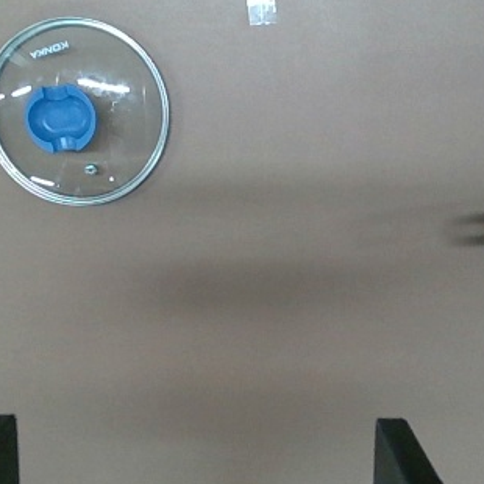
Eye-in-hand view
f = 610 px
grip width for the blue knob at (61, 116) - 5.9 centimetres.
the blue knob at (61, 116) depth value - 50.5 centimetres.
